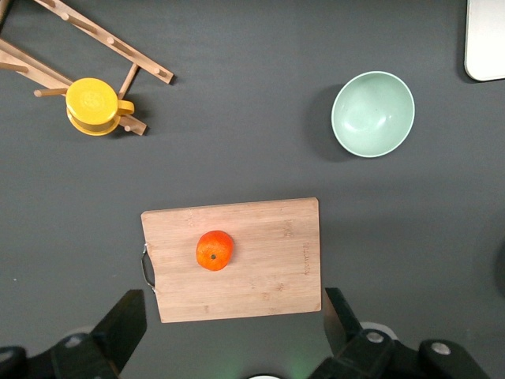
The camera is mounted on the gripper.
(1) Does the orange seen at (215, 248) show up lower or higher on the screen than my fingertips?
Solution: Higher
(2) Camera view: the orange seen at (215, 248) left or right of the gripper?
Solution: Left
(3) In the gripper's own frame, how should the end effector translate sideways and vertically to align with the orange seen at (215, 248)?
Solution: Left 5.9 cm and down 6.5 cm
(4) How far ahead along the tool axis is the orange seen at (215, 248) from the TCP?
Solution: About 35.9 cm
